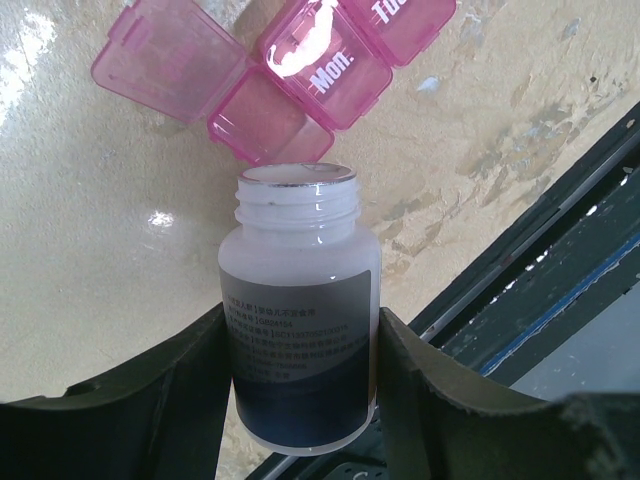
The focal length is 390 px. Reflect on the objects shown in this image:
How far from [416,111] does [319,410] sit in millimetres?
124

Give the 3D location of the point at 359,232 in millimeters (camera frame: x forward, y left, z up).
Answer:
(112, -9, 3)

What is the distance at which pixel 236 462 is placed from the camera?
0.279 m

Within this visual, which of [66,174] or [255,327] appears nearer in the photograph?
[255,327]

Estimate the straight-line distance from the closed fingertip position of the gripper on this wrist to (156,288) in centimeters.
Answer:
7.3

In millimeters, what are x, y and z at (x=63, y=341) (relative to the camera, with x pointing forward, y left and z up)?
(175, 119, -45)

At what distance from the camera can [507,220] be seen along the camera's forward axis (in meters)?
0.224

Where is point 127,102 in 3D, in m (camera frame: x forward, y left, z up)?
(0.129, 0.067, 0.047)

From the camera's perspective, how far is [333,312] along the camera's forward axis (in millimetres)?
106

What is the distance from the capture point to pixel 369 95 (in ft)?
0.431

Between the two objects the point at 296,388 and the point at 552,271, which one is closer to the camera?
the point at 296,388

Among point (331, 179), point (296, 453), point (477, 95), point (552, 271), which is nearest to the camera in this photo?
point (331, 179)

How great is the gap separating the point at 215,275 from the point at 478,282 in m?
0.168

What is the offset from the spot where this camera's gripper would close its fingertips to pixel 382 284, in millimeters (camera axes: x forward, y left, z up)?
(73, -40, 1)

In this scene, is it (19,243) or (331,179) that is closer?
(331,179)

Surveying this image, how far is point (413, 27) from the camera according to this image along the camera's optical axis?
0.123 meters

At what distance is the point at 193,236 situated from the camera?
6.54 inches

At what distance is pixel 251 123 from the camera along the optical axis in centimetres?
12.8

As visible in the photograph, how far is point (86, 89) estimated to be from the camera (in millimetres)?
124

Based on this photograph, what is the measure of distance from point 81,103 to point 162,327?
0.107m

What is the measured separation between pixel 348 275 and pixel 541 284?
215 mm

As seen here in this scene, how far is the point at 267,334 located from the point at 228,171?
75mm

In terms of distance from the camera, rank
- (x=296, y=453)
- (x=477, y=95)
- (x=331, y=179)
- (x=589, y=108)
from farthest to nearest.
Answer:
(x=589, y=108) > (x=477, y=95) > (x=296, y=453) > (x=331, y=179)

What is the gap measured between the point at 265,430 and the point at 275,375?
0.88 inches

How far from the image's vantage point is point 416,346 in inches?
3.81

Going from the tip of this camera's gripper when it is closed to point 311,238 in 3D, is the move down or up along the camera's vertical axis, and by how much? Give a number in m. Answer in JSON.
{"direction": "up", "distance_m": 0.026}

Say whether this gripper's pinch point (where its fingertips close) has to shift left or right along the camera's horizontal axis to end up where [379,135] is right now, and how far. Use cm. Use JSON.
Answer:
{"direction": "right", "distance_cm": 3.1}
